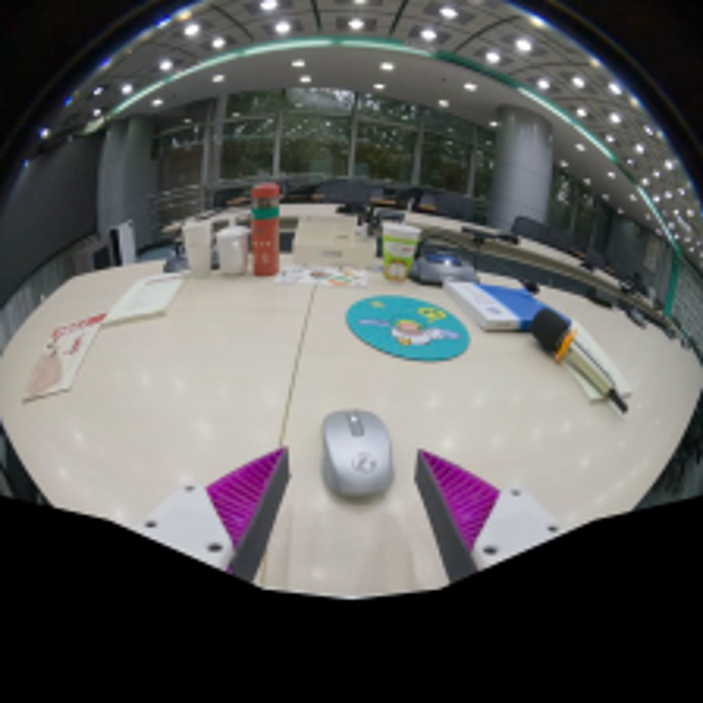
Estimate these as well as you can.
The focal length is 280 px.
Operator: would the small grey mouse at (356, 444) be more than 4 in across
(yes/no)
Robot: no
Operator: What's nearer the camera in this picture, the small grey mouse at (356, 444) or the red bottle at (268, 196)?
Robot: the small grey mouse
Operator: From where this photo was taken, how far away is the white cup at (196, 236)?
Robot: 21.5 in
